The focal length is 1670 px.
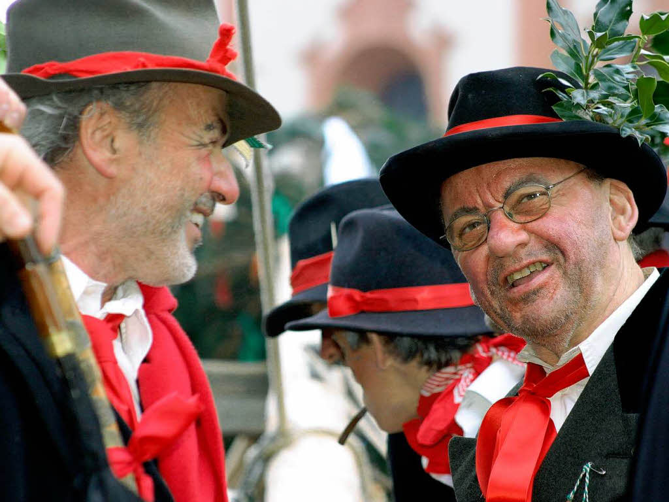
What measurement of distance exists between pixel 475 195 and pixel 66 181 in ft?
3.66

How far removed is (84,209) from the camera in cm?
428

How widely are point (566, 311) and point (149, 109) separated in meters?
1.22

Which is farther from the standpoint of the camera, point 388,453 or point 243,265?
point 243,265

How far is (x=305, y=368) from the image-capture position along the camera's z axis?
11516 millimetres

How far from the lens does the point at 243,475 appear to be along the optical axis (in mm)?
8914

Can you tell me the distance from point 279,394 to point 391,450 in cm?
178

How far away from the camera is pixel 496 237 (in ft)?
14.4

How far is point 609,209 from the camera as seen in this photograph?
4.48 metres

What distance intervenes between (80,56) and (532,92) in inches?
47.5

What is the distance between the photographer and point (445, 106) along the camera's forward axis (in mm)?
50219

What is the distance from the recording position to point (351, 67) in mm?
52844

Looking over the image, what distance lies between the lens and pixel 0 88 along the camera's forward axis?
2480 millimetres

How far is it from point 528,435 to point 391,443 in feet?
8.29

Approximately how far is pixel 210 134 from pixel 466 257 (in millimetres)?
788

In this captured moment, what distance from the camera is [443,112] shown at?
50062 millimetres

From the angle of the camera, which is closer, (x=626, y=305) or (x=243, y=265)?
(x=626, y=305)

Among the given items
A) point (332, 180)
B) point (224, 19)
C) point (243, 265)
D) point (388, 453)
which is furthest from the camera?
point (224, 19)

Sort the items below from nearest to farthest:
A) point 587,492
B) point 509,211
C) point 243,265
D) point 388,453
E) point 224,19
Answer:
point 587,492 → point 509,211 → point 388,453 → point 243,265 → point 224,19

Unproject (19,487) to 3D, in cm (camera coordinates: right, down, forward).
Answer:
(-56, 42, 296)

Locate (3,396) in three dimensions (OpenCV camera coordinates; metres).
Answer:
(-0.60, 0.26, 3.03)

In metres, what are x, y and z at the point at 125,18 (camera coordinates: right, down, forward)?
(-0.54, -0.60, 4.30)

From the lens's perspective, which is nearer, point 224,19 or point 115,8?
point 115,8
